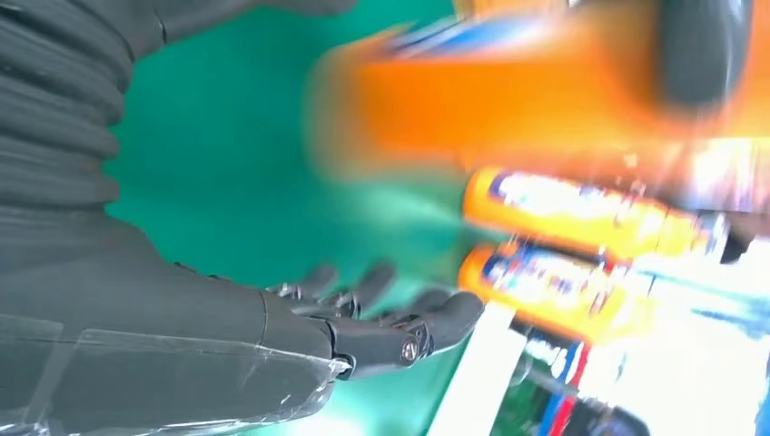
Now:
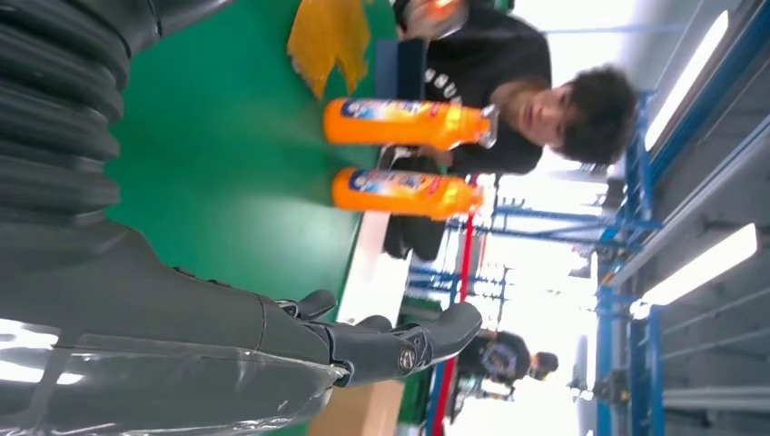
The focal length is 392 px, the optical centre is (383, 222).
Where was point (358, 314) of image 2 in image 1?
[462, 405]
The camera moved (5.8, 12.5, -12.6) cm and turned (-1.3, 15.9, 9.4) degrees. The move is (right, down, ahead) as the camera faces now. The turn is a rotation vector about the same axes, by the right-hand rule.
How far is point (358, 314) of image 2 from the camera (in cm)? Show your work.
Match in image 1: (462, 405)
Lens distortion: small
Without the rotation = (462, 405) rotated by (1.3, -15.9, -9.4) degrees = (379, 384)
Shift in y = 384 - 314 = 70 px
Pixels from centre = 384 - 222 = 162 px
Depth = (focal length * move down - pixels from centre * move ahead) / shift = (392 * 12.5 - 162 * (-12.6)) / 70 = (4900 - (-2041.2)) / 70 = 6941.2 / 70 = 99.2 cm
